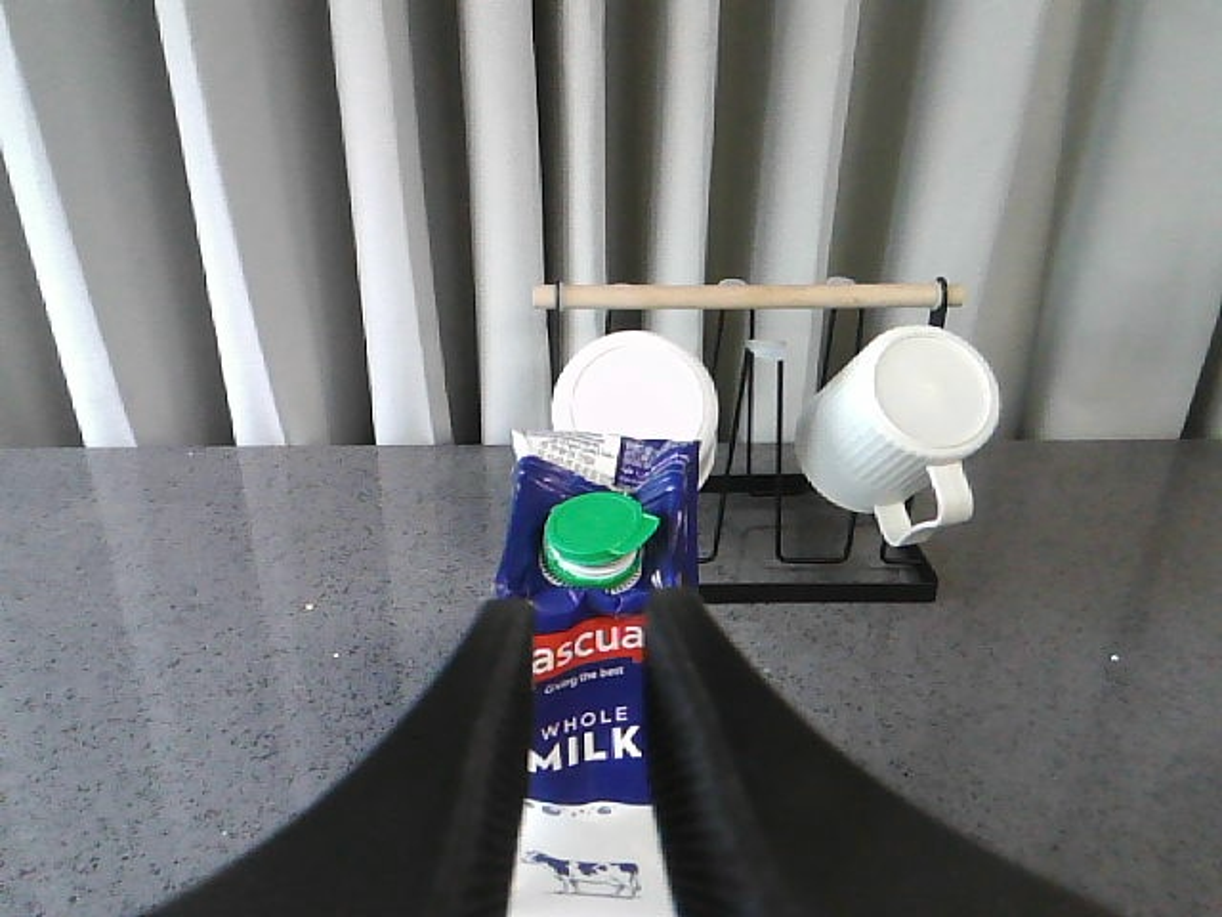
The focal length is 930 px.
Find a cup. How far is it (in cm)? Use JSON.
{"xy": [892, 428], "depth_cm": 46.5}
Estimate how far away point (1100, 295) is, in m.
0.706
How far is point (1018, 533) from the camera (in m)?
0.630
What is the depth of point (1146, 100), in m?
0.646
